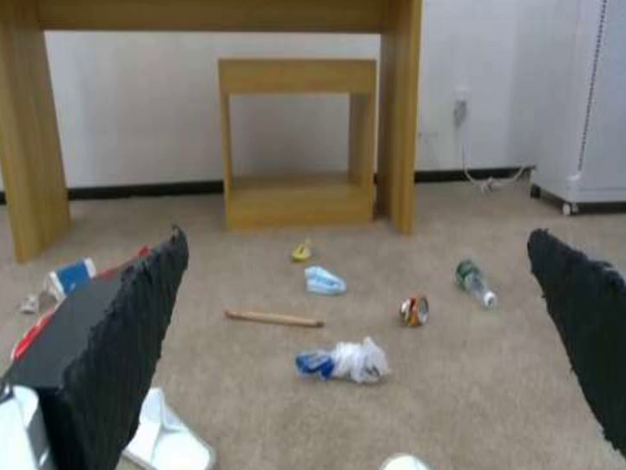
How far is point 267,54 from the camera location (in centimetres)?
198.2

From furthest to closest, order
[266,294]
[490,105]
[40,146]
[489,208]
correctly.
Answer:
[490,105] > [489,208] > [40,146] > [266,294]

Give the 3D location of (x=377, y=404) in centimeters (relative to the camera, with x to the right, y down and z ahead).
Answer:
(13.0, 25.6, 82.0)

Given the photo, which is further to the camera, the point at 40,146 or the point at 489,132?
the point at 489,132

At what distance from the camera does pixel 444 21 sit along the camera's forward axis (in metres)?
2.062

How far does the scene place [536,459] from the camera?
69.9cm

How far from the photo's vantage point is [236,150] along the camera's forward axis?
6.698 feet

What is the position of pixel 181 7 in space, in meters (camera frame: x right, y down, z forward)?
(-0.505, -0.655, 1.613)

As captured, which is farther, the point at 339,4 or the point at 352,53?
the point at 352,53

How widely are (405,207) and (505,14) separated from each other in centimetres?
113.0

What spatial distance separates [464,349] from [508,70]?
1.608 m

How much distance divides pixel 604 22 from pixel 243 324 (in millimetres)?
1608

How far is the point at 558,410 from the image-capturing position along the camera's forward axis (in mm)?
795

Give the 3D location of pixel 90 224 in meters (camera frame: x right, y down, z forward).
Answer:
(-0.898, -0.031, 1.696)

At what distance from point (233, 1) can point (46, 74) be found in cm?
73.5

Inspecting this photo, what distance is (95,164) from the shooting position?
1.955m

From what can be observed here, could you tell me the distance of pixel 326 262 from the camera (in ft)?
4.516

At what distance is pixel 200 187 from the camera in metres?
2.040

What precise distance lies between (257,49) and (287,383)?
4.682 feet

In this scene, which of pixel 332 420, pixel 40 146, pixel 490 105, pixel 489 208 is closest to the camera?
pixel 332 420

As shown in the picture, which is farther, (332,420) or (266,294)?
(266,294)

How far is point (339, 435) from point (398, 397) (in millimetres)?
152

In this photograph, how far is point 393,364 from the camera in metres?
0.923
